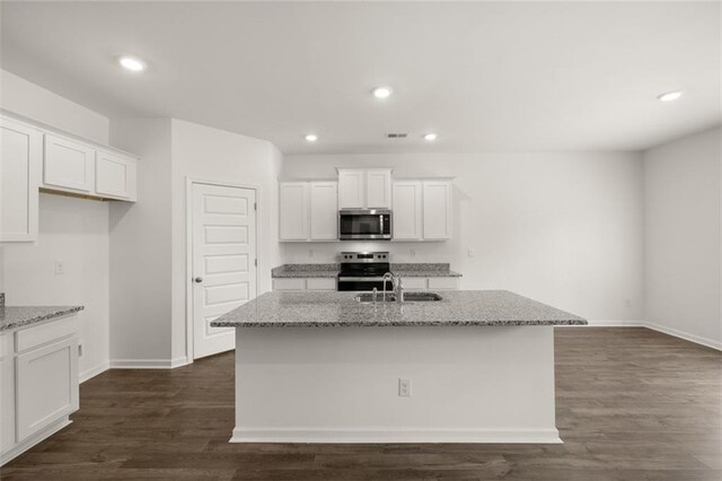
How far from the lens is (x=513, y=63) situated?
269cm

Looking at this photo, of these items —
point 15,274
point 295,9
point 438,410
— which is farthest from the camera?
point 15,274

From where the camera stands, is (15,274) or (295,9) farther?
(15,274)

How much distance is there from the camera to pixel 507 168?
5520 mm

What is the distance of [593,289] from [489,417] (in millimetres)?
4095

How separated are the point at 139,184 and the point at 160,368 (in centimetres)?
200

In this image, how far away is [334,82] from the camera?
9.87ft

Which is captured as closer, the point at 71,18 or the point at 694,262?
the point at 71,18

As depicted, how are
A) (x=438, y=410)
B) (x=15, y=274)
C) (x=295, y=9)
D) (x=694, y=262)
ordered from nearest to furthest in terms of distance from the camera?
(x=295, y=9) < (x=438, y=410) < (x=15, y=274) < (x=694, y=262)

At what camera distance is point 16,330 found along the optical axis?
7.38ft

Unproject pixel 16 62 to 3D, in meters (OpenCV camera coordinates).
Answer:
(-2.56, -1.32, 2.65)

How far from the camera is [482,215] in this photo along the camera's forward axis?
18.1 feet

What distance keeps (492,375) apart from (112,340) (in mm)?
3894

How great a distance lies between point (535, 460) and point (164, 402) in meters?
2.88

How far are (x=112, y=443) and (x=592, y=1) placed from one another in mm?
4082

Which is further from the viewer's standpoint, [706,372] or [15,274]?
[706,372]

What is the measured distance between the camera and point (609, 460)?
2.21 meters

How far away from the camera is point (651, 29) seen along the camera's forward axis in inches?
89.4

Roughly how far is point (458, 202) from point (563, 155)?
1763 millimetres

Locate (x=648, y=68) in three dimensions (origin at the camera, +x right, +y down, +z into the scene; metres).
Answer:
(2.25, -1.35, 2.78)

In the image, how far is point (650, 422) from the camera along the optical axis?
2.63m

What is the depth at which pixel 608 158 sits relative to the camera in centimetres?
546

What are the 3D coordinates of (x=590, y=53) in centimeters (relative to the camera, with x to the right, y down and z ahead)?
(164, -134, 255)
